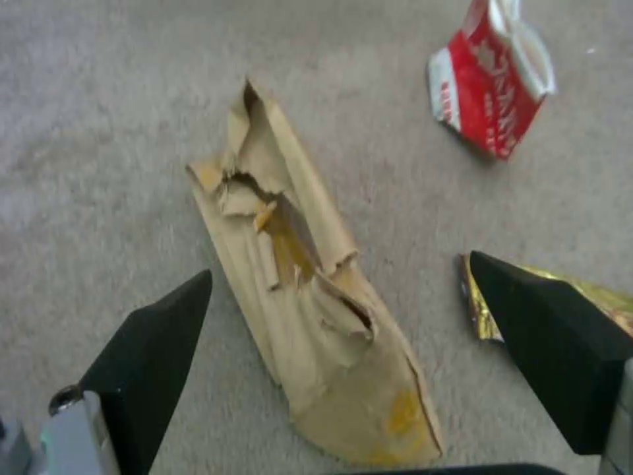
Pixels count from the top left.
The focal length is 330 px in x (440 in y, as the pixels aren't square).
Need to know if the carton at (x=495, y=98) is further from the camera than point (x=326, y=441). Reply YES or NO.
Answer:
YES
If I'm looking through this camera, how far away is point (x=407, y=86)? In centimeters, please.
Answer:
Somewhere near 29.8 centimeters.
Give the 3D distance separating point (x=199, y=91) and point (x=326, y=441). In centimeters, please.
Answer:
Best guess: 21.2 centimeters.
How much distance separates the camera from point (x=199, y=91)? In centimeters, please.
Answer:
Depth: 25.8 centimeters.
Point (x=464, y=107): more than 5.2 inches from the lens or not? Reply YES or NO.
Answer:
YES
